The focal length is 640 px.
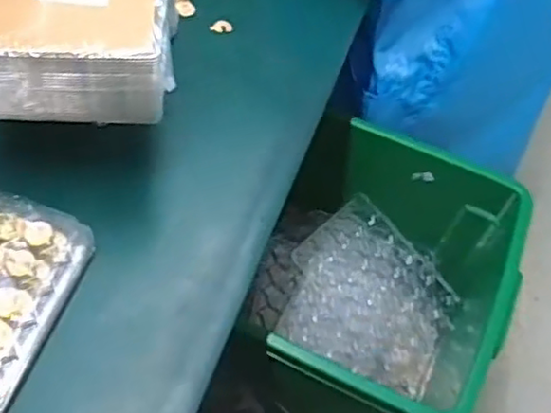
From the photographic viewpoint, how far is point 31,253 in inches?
17.00

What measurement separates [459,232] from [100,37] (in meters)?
0.590

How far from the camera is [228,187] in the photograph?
534 mm

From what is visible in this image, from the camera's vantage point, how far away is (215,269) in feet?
1.583

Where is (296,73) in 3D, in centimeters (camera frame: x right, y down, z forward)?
(1.7, -12.5, 60.5)

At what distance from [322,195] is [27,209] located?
45.7cm

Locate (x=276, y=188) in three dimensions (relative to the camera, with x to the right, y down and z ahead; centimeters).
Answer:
(-0.1, -1.6, 52.5)

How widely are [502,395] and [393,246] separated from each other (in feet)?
1.895

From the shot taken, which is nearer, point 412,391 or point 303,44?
point 303,44

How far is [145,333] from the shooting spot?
44.4cm

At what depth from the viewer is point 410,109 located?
843 mm

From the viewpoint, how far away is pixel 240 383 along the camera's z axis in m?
0.770

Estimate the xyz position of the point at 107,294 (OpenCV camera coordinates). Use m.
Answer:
(-0.127, 0.066, 0.472)

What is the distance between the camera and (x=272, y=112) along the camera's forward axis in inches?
22.58

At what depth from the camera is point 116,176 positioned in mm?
544

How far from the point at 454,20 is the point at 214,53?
299mm

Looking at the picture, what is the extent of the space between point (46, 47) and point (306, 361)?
0.363 m

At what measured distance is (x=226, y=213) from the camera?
0.517 m

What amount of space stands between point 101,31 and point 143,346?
214 mm
